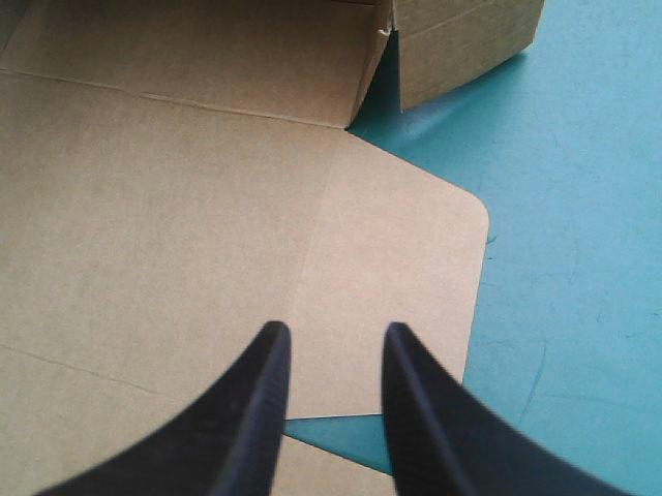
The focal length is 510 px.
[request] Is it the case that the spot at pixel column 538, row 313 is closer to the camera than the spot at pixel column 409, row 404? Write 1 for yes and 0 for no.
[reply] 0
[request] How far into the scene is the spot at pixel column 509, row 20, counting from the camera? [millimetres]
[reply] 291 mm
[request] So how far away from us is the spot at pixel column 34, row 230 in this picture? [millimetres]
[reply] 341 mm
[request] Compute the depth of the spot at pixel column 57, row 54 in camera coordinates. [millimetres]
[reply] 386 mm
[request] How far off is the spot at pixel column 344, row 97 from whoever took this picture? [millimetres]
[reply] 342 mm
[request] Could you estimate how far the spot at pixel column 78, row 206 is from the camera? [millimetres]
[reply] 343 mm
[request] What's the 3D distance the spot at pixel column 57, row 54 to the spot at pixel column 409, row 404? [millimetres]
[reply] 400 mm
